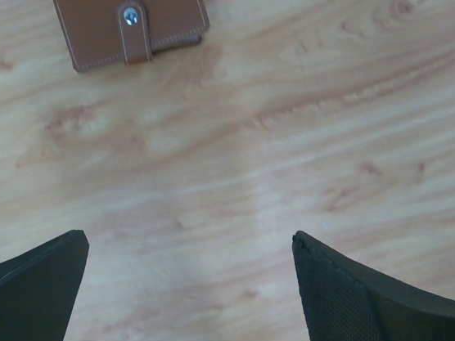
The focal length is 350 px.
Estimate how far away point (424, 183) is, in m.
0.28
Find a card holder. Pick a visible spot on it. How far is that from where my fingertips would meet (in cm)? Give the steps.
Where the fingertips would meet: at (185, 240), depth ~ 14.9 cm
Card holder: at (131, 28), depth ~ 25.0 cm
Forward = object depth - fingertip depth = 25.0 - 14.9 = 10.1 cm
Right of the fingertips ~ -4.3 cm
Down from the fingertips ~ -13.8 cm
Total distance = sqrt(forward**2 + right**2 + down**2) = sqrt(10.1**2 + (-4.3)**2 + (-13.8)**2) = 17.6 cm
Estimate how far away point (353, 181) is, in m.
0.28
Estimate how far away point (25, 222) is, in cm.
30.0
